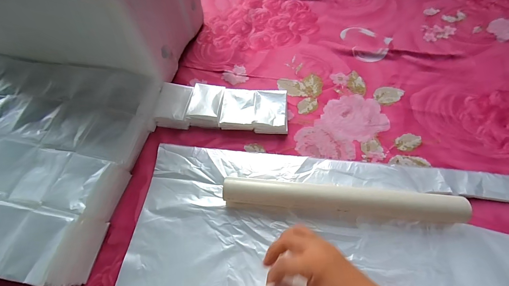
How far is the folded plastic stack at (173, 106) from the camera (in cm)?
49.5
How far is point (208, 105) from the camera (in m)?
0.47
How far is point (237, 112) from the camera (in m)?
0.47
